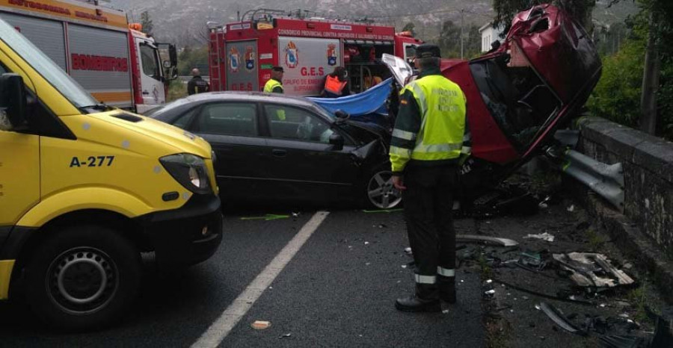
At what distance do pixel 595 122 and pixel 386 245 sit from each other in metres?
3.15

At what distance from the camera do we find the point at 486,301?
4977 mm

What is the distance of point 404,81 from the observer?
789 cm

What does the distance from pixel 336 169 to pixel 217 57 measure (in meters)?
9.38

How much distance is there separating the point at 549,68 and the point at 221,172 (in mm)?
4040

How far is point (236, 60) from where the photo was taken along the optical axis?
15.9 m

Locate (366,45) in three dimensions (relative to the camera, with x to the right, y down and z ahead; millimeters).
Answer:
(858, -3654, 18016)

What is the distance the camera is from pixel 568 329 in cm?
433

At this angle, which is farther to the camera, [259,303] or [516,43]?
[516,43]

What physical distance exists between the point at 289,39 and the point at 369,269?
1051 cm

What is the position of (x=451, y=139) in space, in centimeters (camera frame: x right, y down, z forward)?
(87, -26, 481)

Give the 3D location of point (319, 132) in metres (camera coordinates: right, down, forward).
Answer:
(-0.21, -0.53, 8.12)

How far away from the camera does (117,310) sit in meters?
4.39

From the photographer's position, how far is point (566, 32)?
24.2 feet

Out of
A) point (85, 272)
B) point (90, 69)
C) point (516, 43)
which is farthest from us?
point (90, 69)

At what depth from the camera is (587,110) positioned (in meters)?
8.62

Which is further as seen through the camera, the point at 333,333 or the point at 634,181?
the point at 634,181

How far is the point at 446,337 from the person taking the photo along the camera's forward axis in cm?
431

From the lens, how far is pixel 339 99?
1038 centimetres

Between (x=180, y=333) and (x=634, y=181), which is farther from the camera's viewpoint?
(x=634, y=181)

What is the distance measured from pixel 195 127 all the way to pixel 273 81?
413 centimetres

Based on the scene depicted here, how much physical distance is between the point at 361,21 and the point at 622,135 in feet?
41.5

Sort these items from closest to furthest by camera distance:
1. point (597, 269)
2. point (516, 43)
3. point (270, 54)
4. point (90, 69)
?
point (597, 269) → point (516, 43) → point (90, 69) → point (270, 54)
